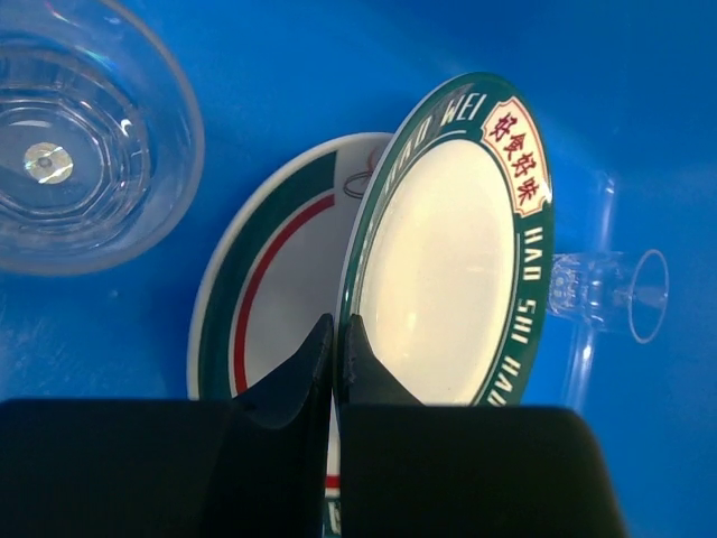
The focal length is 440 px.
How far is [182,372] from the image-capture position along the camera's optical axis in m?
0.181

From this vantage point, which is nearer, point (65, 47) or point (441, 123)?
point (65, 47)

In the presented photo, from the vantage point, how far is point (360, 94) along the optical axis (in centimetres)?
22.0

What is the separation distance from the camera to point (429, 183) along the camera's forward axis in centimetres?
19.8

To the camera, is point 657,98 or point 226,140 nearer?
point 226,140

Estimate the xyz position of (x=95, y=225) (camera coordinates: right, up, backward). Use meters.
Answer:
(-0.091, 0.016, -0.151)

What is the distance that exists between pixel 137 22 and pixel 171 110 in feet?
0.103

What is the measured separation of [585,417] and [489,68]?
1.007ft

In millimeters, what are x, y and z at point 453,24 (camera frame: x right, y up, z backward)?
(48, 127, -222)

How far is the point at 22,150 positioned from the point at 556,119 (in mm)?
305

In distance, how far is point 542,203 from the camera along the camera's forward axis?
256 millimetres

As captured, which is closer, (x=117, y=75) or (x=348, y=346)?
(x=348, y=346)

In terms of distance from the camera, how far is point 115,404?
34 millimetres

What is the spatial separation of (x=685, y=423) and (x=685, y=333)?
0.069 m

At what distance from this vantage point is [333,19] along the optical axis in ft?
0.676

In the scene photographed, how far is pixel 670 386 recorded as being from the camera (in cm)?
34.6

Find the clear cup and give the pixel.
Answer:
(78, 147)

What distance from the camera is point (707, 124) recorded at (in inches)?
11.54
